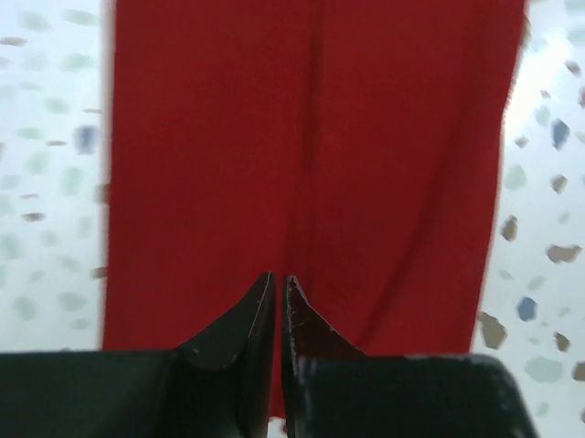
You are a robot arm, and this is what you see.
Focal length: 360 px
Q1. Depth of point (120, 55) from the viewer (centimeters)? Answer in JSON.
A1. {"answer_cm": 22.1}

Q2. Depth of point (309, 187) from the viewer (centimeters)? Answer in JSON.
A2. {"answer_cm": 21.5}

Q3. Depth of point (468, 219) from the viewer (centimeters)? Answer in JSON.
A3. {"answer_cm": 21.9}

Q4. Depth of point (373, 182) from the viewer (centimeters)? Answer in JSON.
A4. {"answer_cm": 21.4}

